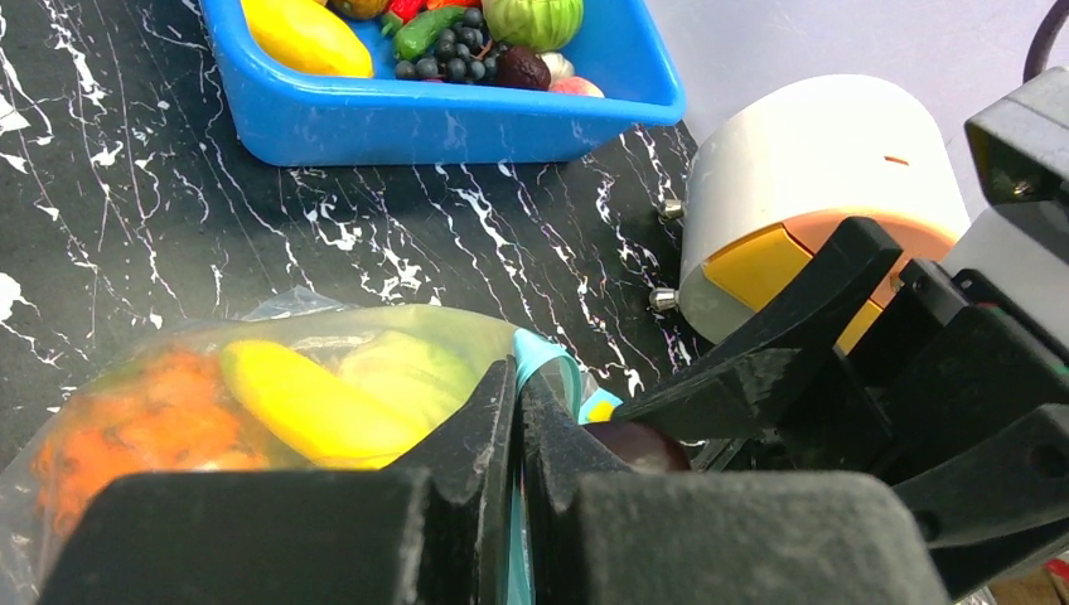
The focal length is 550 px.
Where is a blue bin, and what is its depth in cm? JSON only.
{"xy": [313, 120], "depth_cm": 33.6}
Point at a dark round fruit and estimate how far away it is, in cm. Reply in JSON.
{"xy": [651, 453], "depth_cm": 18.9}
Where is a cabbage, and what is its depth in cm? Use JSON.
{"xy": [536, 24], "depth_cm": 50.3}
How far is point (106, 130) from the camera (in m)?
0.339
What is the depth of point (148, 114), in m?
0.356
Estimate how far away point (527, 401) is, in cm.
11.7
